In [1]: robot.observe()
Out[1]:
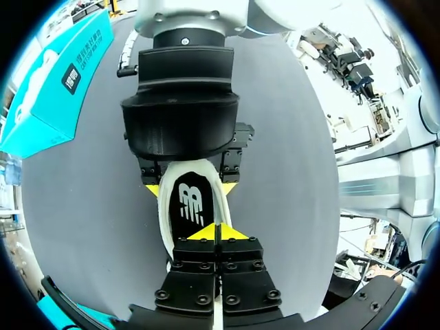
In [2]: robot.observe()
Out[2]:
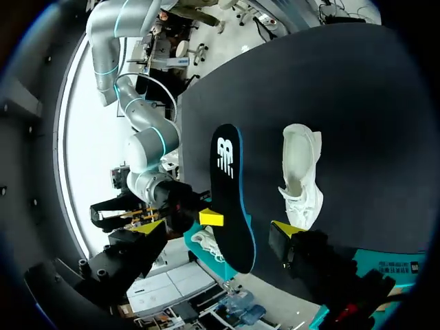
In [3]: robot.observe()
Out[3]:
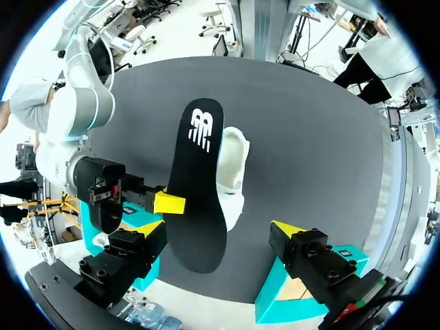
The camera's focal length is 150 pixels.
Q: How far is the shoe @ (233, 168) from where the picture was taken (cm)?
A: 34.6 cm
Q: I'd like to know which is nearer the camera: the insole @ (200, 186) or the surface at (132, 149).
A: the insole @ (200, 186)
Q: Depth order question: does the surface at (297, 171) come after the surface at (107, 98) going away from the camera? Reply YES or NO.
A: YES
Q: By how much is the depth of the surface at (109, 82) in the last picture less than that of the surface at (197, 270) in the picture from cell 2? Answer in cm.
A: 210.7 cm
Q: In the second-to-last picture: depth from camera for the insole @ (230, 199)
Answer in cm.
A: 20.8 cm
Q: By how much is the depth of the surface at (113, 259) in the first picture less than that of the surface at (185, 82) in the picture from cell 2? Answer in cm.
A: 210.1 cm
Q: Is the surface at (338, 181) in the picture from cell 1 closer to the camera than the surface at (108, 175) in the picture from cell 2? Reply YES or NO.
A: YES
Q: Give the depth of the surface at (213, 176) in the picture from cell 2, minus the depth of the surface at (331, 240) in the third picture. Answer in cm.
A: -14.1 cm
